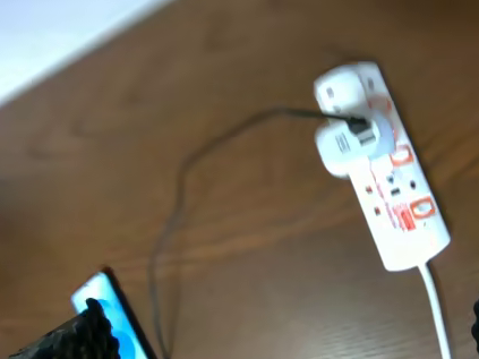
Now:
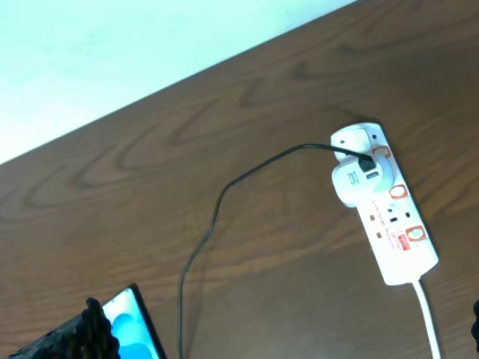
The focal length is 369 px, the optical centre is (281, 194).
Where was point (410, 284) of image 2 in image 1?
[416, 269]
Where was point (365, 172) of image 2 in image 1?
[357, 137]
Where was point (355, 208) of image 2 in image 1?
[347, 179]
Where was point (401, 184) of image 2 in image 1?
[405, 144]
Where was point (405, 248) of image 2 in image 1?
[410, 227]
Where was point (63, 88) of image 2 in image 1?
out of view
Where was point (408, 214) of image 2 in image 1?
[413, 184]
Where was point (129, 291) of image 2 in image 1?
[103, 276]
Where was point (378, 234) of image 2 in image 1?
[377, 211]
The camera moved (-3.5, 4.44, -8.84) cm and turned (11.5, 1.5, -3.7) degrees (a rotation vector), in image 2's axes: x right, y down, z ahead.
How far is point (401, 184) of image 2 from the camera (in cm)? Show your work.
Same point in image 1: (405, 144)
Lens distortion: small
Corrected for the turn = (405, 144) rotated by (-11.5, -1.5, 3.7) degrees = (394, 226)
Disparity in y = 226 - 184 = 42 px
Pixels from centre = 226 - 194 = 32 px
Depth = (focal length * move down - pixels from centre * move ahead) / disparity = (369 * 4.44 - 32 * (-8.84)) / 42 = (1638.36 - (-282.88)) / 42 = 1921.24 / 42 = 45.7 cm
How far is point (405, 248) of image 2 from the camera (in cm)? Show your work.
Same point in image 1: (410, 227)
Lens distortion: small
Corrected for the turn = (410, 227) rotated by (-11.5, -1.5, 3.7) degrees = (399, 312)
Disparity in y = 312 - 248 = 64 px
Pixels from centre = 312 - 194 = 118 px
Depth = (focal length * move down - pixels from centre * move ahead) / disparity = (369 * 4.44 - 118 * (-8.84)) / 64 = (1638.36 - (-1043.12)) / 64 = 2681.48 / 64 = 41.9 cm
